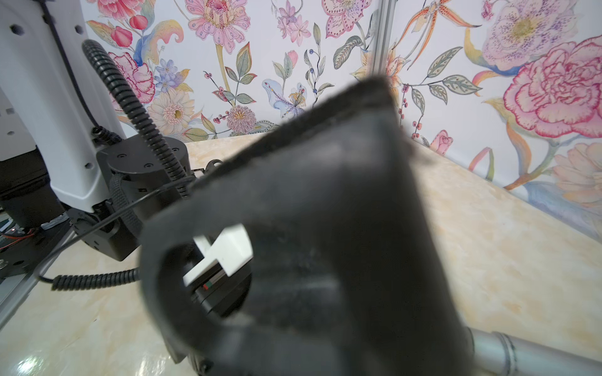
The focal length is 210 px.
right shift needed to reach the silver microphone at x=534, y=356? Yes.
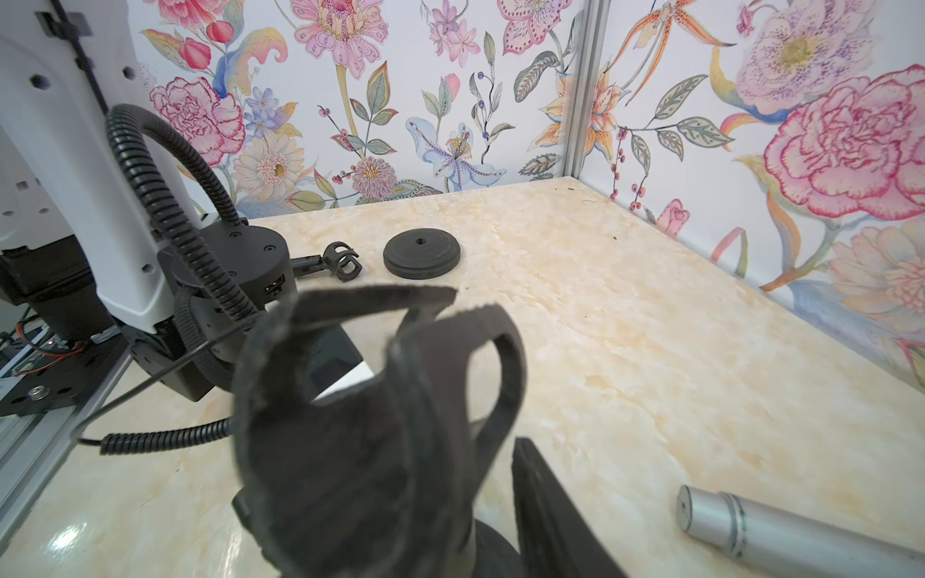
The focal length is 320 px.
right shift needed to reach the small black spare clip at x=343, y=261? No.
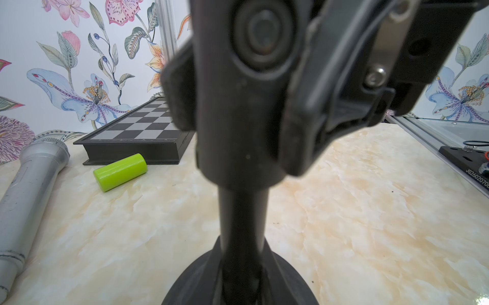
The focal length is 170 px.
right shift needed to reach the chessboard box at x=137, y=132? No.
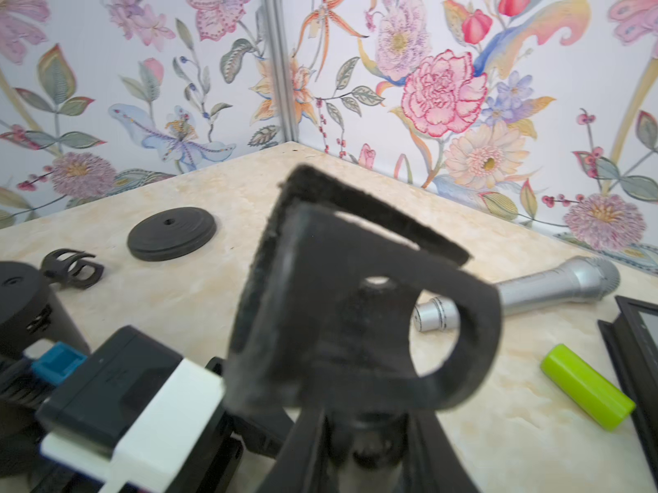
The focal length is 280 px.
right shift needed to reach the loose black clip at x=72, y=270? No.
